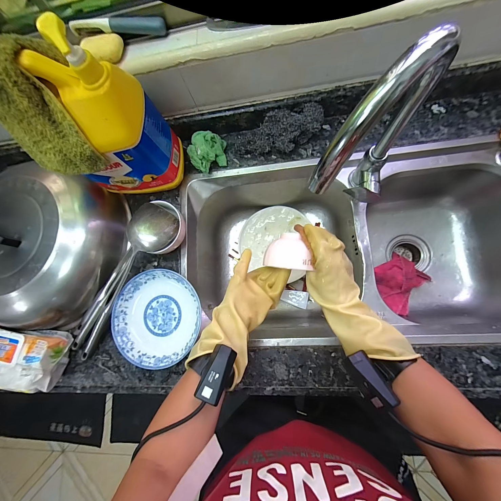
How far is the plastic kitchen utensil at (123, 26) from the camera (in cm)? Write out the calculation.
Endpoints: (68, 26), (166, 26)
True span ≈ 17.1 cm
Span in pixels = 166 - 68 = 98 px
Focal length ≈ 230 px
Distance from the camera = focal length * true span / span in pixels = 230 * 17.1 / 98 = 40.1 cm
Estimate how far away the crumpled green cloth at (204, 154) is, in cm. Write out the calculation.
Endpoints: (207, 130), (207, 173)
True span ≈ 9.8 cm
Span in pixels = 173 - 130 = 43 px
Distance from the camera = focal length * true span / span in pixels = 230 * 9.8 / 43 = 52.4 cm
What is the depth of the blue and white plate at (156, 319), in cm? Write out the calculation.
Endpoints: (156, 269), (156, 370)
True span ≈ 20.9 cm
Span in pixels = 370 - 269 = 101 px
Distance from the camera = focal length * true span / span in pixels = 230 * 20.9 / 101 = 47.6 cm
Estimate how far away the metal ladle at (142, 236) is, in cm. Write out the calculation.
Endpoints: (181, 214), (72, 349)
True span ≈ 36.3 cm
Span in pixels = sqrt((181 - 72)^2 + (349 - 214)^2) = 174 px
Distance from the camera = focal length * true span / span in pixels = 230 * 36.3 / 174 = 48.0 cm
